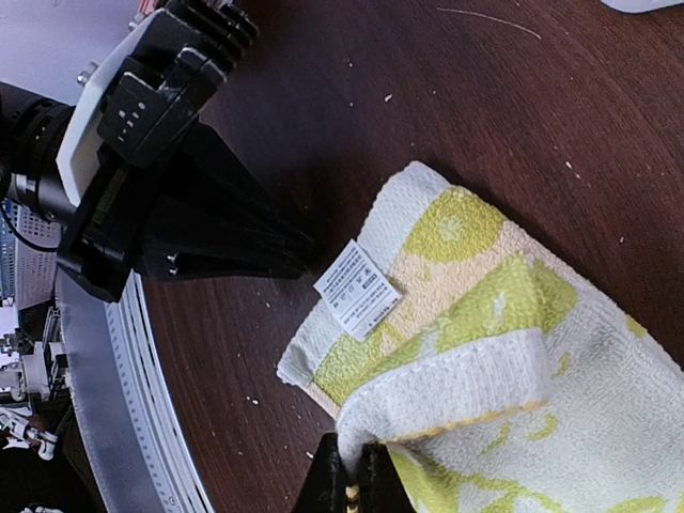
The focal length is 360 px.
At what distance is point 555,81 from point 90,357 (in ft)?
2.071

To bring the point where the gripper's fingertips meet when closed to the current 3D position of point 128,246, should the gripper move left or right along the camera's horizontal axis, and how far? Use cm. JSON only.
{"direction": "left", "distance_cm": 8.1}

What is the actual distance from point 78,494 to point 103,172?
3.246 feet

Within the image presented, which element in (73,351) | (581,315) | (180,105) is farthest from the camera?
(73,351)

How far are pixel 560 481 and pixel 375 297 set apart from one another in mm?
108

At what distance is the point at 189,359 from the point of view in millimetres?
261

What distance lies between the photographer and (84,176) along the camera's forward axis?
0.358 feet

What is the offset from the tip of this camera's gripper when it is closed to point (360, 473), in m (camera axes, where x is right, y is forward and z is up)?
(0.002, -0.017, 0.002)

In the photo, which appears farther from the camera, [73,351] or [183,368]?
[73,351]

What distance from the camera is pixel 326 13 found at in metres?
0.188

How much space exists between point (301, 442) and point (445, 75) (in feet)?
0.677

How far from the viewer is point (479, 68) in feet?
0.446

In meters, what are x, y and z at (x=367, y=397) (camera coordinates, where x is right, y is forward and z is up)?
(0.005, 0.078, -0.032)

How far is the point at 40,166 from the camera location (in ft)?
0.378

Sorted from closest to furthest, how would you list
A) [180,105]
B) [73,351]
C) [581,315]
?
[180,105]
[581,315]
[73,351]

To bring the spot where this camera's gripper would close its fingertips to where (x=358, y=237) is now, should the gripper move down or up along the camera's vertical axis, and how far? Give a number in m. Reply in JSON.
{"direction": "up", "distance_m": 0.062}

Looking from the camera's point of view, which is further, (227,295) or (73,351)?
(73,351)

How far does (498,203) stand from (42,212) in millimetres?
202

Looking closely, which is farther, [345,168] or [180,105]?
[345,168]

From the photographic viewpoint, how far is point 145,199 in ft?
0.401

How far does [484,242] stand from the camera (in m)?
0.123

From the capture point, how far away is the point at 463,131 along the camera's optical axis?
14.1cm

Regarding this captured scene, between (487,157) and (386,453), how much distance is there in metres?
0.114

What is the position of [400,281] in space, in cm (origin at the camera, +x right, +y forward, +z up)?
(2.2, 14.8, -1.1)

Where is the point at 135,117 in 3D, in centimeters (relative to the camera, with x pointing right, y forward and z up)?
(-5.3, 7.5, 3.4)

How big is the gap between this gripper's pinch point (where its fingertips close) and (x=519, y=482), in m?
0.079

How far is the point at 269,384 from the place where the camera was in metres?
0.205
